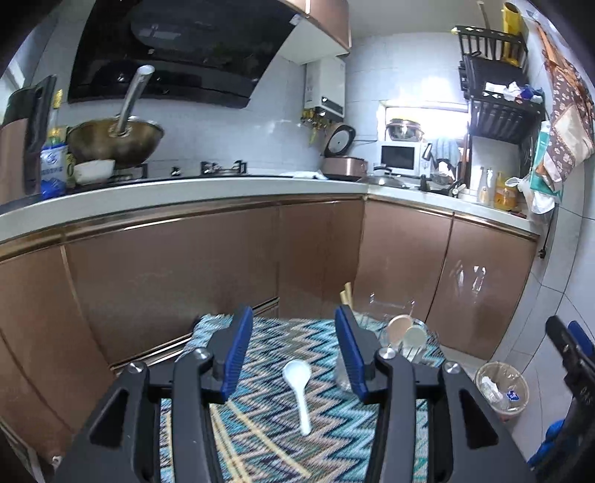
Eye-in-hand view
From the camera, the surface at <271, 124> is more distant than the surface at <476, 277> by 44.0 cm.
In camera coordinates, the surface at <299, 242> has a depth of 77.5 cm.
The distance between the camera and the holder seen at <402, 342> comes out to 33.5 cm.
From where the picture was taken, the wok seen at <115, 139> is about 38.2 cm away.
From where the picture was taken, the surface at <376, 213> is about 107.4 cm away.
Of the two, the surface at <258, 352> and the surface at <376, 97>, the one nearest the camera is the surface at <258, 352>.
